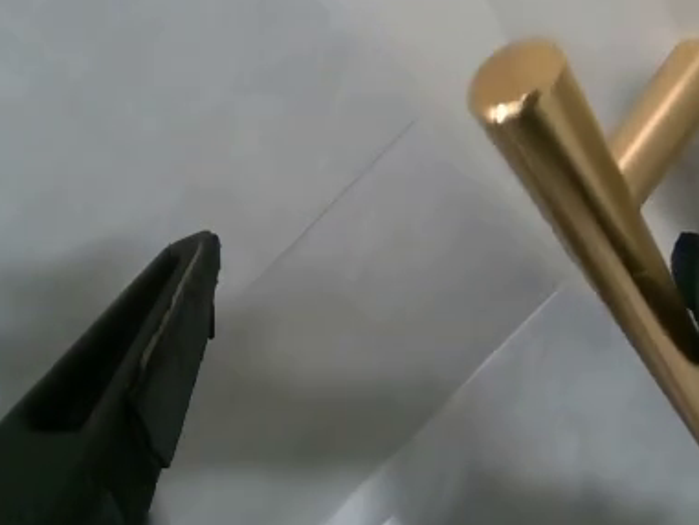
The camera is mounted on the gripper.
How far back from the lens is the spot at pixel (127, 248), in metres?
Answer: 0.593 metres
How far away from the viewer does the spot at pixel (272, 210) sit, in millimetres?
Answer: 611 millimetres
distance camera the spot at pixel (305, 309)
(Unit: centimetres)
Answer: 71.0 centimetres
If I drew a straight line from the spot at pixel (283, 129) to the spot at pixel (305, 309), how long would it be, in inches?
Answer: 9.0 inches
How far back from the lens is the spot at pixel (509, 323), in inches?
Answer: 32.8 inches
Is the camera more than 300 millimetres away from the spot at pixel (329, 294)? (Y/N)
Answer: Y
